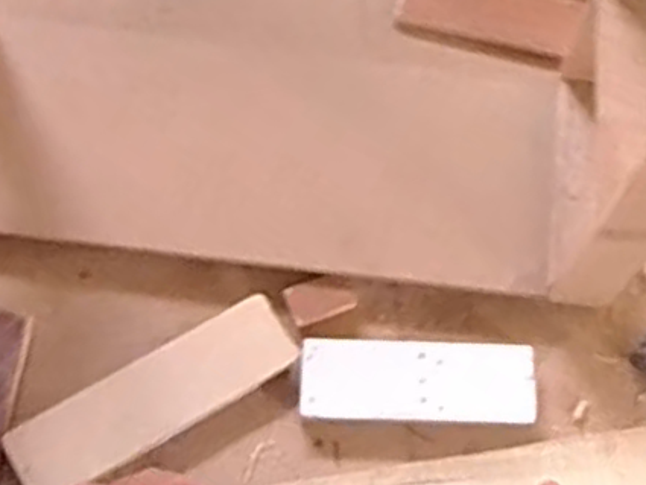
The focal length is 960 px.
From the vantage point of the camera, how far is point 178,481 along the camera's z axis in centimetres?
61.6

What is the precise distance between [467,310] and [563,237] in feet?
0.319

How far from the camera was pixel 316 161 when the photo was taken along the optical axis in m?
0.837

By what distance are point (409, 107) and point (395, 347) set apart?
22.1cm

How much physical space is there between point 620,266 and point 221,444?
1.096 ft

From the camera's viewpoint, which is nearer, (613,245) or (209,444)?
(613,245)

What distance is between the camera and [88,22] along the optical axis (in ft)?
2.858

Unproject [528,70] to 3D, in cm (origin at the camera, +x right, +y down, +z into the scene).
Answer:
(18.1, -15.1, 85.6)

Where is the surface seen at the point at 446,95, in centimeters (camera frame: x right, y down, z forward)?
(10.9, -13.0, 85.8)

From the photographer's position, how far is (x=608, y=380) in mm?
780

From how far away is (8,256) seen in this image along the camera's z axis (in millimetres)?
790

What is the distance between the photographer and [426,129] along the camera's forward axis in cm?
84.8

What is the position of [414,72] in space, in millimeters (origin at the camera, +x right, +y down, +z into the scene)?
(82, -152, 868)

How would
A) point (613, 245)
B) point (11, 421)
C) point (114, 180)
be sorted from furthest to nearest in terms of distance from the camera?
1. point (114, 180)
2. point (11, 421)
3. point (613, 245)

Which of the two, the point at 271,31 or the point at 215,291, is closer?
the point at 215,291

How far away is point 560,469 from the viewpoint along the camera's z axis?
0.581 meters

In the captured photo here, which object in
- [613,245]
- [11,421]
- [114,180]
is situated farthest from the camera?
[114,180]

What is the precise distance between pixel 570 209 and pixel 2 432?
49.0cm

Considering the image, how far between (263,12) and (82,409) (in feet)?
1.284

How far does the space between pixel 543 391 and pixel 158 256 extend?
0.338 meters

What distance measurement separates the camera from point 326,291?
31.05 inches

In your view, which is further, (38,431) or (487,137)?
(487,137)

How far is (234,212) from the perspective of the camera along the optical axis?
0.817 meters
